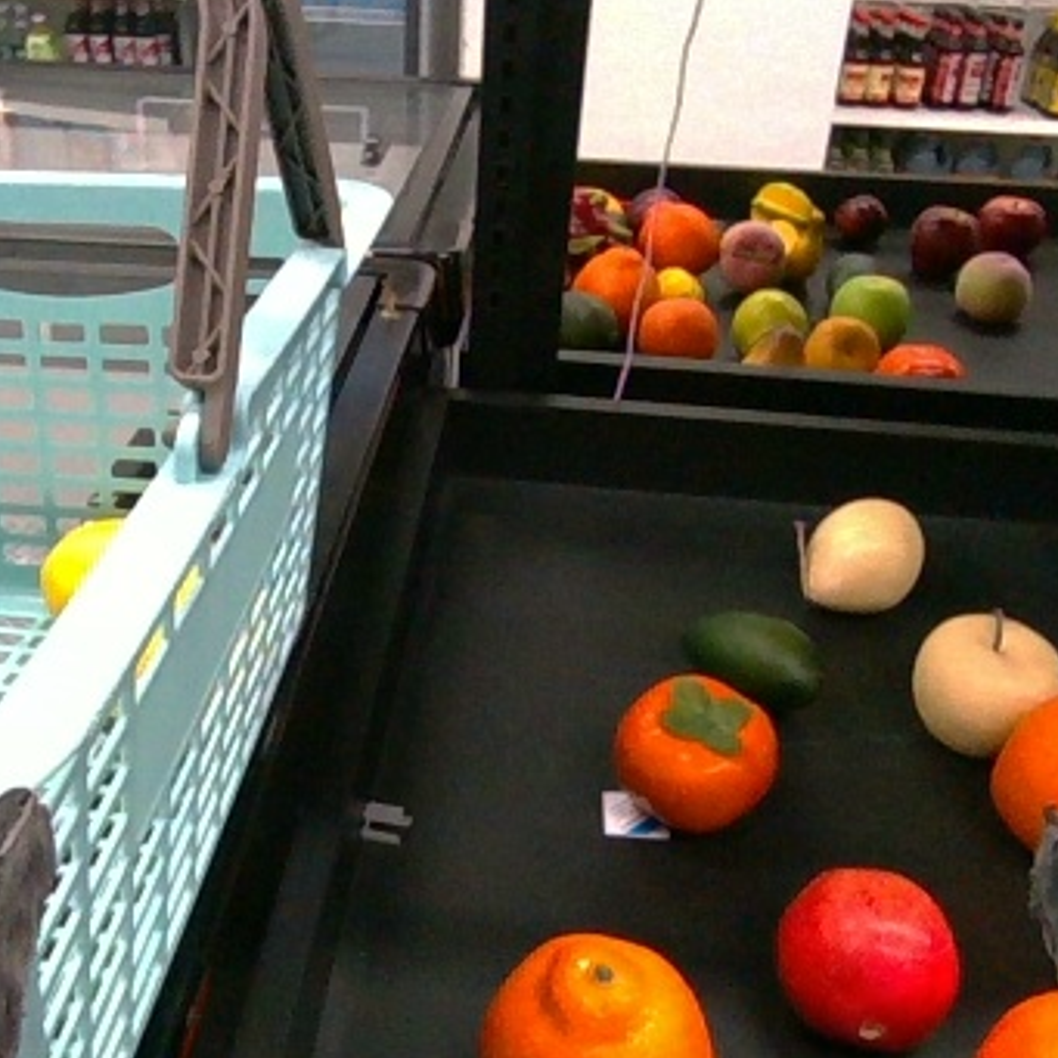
is the red fruit at (870, 960) too wide for a gripper opening of 17cm? Return a boolean.

False

Horizontally speaking, does the red fruit at (870, 960) need to move left or right to be in the middle of the image?

Left

